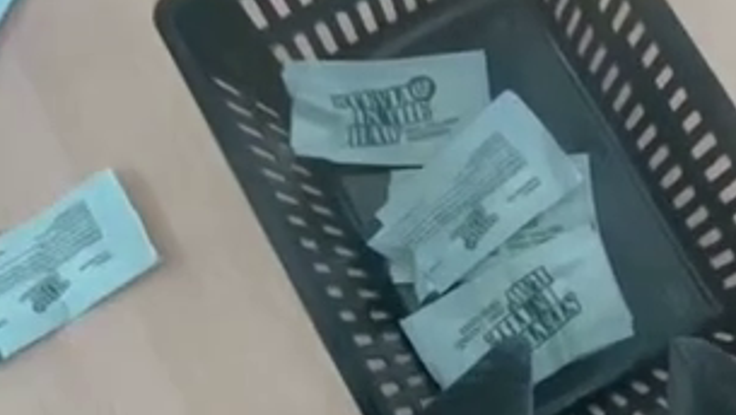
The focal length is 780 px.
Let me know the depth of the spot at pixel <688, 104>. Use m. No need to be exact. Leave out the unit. 0.19
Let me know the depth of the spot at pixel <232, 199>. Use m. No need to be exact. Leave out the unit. 0.25
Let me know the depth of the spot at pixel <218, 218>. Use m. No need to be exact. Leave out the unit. 0.25
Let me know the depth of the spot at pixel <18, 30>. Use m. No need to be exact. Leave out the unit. 0.28
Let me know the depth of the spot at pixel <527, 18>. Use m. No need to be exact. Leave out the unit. 0.25
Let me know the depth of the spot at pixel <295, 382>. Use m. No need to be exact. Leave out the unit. 0.24
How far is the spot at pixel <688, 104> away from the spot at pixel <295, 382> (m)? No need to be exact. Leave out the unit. 0.14
